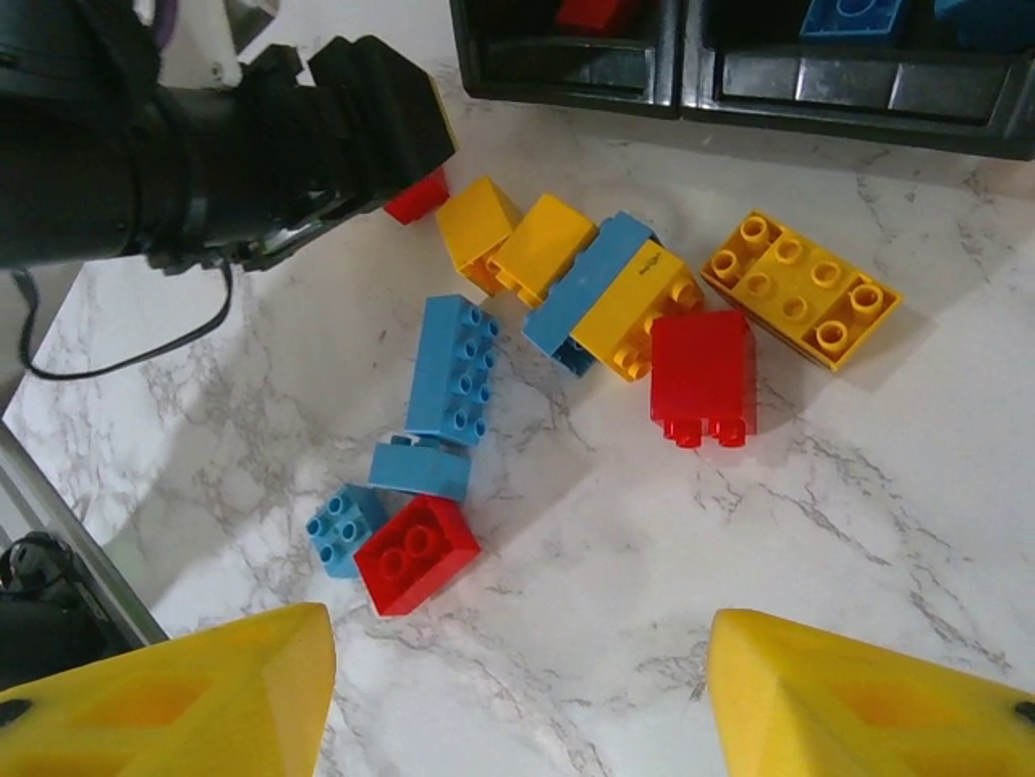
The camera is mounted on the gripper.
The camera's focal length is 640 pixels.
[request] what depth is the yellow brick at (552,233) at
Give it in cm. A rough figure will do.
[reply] 27
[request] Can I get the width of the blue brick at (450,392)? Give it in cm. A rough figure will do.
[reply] 3
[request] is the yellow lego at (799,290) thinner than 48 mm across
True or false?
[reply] True.
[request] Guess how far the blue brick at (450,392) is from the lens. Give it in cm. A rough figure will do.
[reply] 28
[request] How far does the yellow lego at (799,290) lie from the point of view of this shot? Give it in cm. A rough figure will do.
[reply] 22
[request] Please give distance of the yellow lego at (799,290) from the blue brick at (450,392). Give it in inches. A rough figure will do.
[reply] 6
